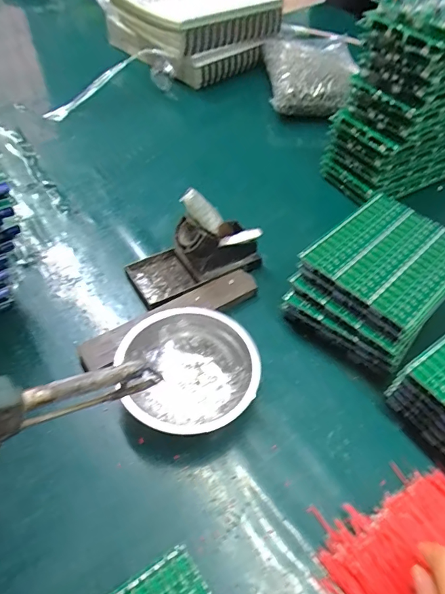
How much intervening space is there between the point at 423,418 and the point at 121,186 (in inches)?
18.68

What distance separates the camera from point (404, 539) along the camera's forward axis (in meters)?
0.326

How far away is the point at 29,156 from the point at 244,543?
0.594 metres

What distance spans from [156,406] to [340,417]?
0.173 meters

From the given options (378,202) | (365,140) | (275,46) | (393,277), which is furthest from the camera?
(275,46)

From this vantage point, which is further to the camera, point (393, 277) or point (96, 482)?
point (393, 277)

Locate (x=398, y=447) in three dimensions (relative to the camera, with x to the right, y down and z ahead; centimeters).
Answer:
(15.8, 13.5, 39.6)

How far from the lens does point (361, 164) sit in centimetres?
59.4

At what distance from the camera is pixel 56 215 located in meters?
0.574

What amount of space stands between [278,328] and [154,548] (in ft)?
0.791

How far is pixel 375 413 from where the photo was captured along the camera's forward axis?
0.417 m

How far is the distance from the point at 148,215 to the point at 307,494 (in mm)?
390

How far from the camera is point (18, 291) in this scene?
1.621 feet

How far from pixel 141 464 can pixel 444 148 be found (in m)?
0.568

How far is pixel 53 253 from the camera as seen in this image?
1.730 ft

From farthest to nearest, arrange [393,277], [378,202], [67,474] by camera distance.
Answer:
[378,202], [393,277], [67,474]

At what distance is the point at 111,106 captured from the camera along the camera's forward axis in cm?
81.0

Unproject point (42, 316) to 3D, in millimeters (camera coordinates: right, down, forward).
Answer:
(-191, 21, 470)

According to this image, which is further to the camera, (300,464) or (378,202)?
(378,202)

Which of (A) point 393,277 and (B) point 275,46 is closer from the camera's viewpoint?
(A) point 393,277

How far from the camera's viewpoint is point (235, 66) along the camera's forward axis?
0.852m

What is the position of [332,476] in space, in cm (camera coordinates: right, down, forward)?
(9.4, 15.4, 37.8)

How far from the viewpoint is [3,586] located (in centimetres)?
31.4
